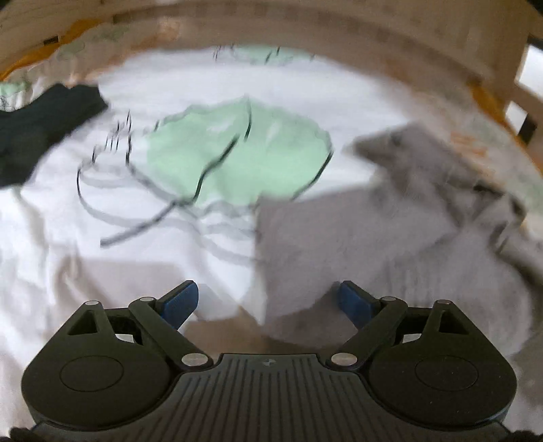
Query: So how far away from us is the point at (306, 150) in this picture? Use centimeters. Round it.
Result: About 27 centimeters.
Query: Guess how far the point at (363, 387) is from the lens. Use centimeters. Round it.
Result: 5 centimeters from the camera.
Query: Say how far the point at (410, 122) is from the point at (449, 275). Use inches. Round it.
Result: I'd say 13 inches.
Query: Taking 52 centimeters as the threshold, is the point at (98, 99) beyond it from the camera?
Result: No
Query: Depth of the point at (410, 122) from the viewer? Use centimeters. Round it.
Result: Roughly 38 centimeters from the viewpoint.
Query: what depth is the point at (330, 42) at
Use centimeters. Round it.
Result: Estimated at 69 centimeters.
